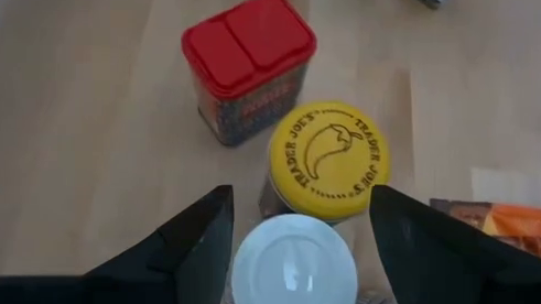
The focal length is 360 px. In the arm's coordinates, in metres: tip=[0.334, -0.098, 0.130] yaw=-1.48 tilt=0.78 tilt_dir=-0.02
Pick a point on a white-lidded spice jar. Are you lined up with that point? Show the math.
White-lidded spice jar: pixel (294, 277)
Where the gripper would land if lowered straight down: (292, 219)
Gap right in the image ≈ 0.000 m
Gap up in the image ≈ -0.019 m
Image right, in the arm's axes = (cos(yaw), sin(yaw)) = (cos(-1.48), sin(-1.48)) = (0.091, -0.996)
Image up, in the arm's axes = (-sin(yaw), cos(yaw)) = (0.996, 0.091)
Move = gap right × image right + gap up × image up = 0.000 × (0.091, -0.996) + (-0.019) × (0.996, 0.091) = (-0.019, -0.002) m
Target = tip + move = (0.334, -0.098) + (-0.019, -0.002) = (0.315, -0.100) m
Distance to move = √((-0.019)² + (-0.002)²) = 0.019 m
Lined up (within 0.02 m)? 0.019 < 0.02, so yes
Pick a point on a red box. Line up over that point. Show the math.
Red box: pixel (247, 64)
Where the gripper would land if lowered straight down: (292, 219)
Gap right in the image ≈ -0.019 m
Gap up in the image ≈ 0.083 m
Image right, in the arm's axes = (cos(yaw), sin(yaw)) = (cos(-1.48), sin(-1.48)) = (0.091, -0.996)
Image up, in the arm's axes = (-sin(yaw), cos(yaw)) = (0.996, 0.091)
Move = gap right × image right + gap up × image up = -0.019 × (0.091, -0.996) + 0.083 × (0.996, 0.091) = (0.081, 0.026) m
Target = tip + move = (0.334, -0.098) + (0.081, 0.026) = (0.415, -0.072) m
Distance to move = √(0.081² + 0.026²) = 0.085 m
Lined up before the move (within 0.02 m)? 0.085 ≥ 0.02, so no
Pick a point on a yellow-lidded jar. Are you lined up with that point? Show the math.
Yellow-lidded jar: pixel (328, 158)
Where the gripper would land if lowered straight down: (292, 219)
Gap right in the image ≈ 0.014 m
Gap up in the image ≈ 0.024 m
Image right, in the arm's axes = (cos(yaw), sin(yaw)) = (cos(-1.48), sin(-1.48)) = (0.091, -0.996)
Image up, in the arm's axes = (-sin(yaw), cos(yaw)) = (0.996, 0.091)
Move = gap right × image right + gap up × image up = 0.014 × (0.091, -0.996) + 0.024 × (0.996, 0.091) = (0.025, -0.012) m
Target = tip + move = (0.334, -0.098) + (0.025, -0.012) = (0.359, -0.110) m
Distance to move = √(0.025² + (-0.012)²) = 0.028 m
Lined up (within 0.02 m)? 0.028 ≥ 0.02, so no
